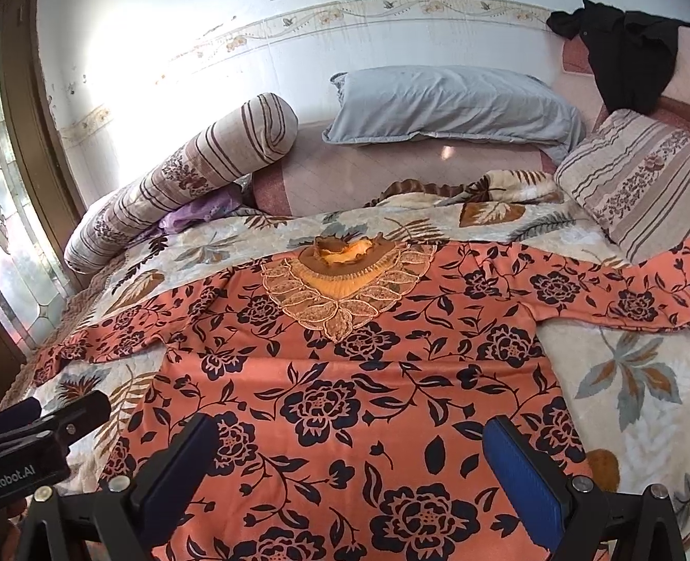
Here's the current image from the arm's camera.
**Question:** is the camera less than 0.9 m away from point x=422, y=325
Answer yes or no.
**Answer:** Yes.

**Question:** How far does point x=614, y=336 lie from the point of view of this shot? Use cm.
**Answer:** That's 28.2 cm.

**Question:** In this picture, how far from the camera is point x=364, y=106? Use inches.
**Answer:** Approximately 22.6 in.

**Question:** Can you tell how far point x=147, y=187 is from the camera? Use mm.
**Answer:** I'd estimate 592 mm.

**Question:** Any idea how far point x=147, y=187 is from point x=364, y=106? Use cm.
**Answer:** I'd say 49.3 cm.

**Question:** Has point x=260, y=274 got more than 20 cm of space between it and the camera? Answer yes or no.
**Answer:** Yes.

